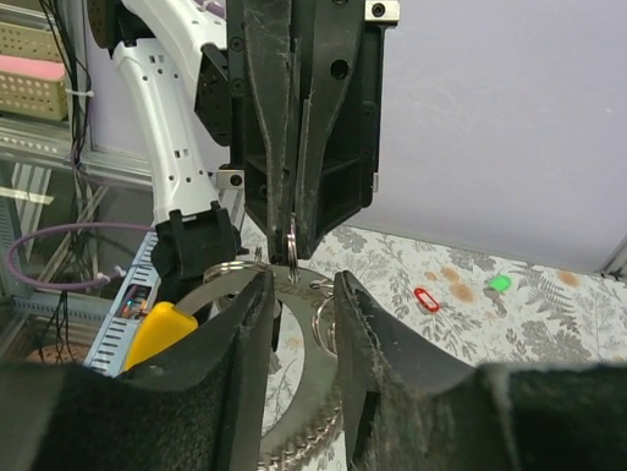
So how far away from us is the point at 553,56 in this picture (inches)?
Depth: 27.5 in.
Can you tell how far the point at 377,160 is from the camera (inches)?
It's roughly 8.9 in from the lens.
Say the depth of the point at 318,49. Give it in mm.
About 190 mm.
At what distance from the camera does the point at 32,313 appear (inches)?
22.5 in from the camera.
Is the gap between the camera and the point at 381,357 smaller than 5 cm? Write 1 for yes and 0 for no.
0
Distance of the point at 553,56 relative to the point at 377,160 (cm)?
My estimate is 61.8 cm.
